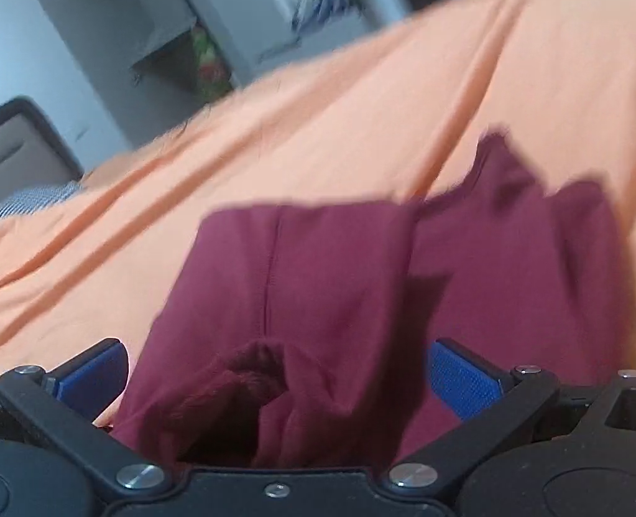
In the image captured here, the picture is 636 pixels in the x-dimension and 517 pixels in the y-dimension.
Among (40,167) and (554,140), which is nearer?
(554,140)

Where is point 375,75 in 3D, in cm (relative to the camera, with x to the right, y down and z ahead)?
(7.8, -23.8, 57.6)

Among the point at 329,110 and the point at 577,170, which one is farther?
the point at 329,110

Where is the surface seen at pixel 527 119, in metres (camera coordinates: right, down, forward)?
(0.160, -0.102, 0.316)

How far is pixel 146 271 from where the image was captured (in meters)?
0.433

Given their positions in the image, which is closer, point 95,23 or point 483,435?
point 483,435

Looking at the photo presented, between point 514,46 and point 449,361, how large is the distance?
1.387 feet

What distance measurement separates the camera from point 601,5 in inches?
15.25

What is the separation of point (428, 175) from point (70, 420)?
0.302 m

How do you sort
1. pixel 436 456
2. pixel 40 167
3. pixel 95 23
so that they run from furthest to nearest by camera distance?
pixel 95 23, pixel 40 167, pixel 436 456

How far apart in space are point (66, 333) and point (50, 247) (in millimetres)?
334

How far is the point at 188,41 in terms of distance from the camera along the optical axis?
121.88 inches

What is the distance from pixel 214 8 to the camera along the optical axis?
8.744 ft

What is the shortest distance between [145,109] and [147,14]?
0.917 metres

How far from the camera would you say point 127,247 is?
512 millimetres

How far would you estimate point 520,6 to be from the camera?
19.36 inches

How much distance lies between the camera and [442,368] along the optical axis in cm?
11.9

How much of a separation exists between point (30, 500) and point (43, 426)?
20mm

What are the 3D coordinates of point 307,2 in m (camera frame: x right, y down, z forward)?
(-0.046, -1.611, 2.640)

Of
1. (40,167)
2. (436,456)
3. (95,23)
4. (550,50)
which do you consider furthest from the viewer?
(95,23)

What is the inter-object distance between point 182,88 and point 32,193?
2093 millimetres

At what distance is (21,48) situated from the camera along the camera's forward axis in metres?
2.261

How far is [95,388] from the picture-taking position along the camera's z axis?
103 millimetres
